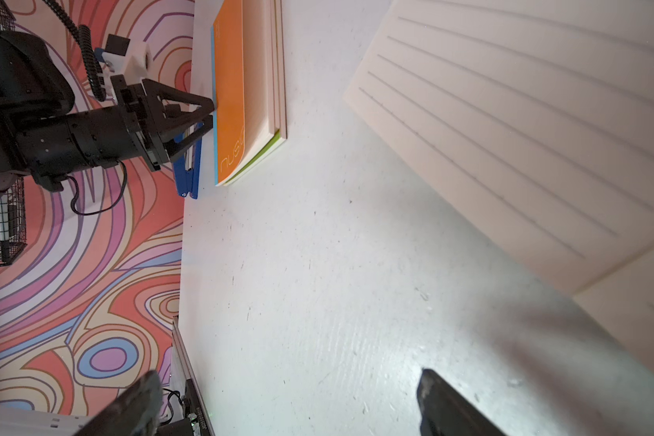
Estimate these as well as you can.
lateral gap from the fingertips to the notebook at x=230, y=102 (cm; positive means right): -7.6
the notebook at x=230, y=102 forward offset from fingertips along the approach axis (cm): 28.1
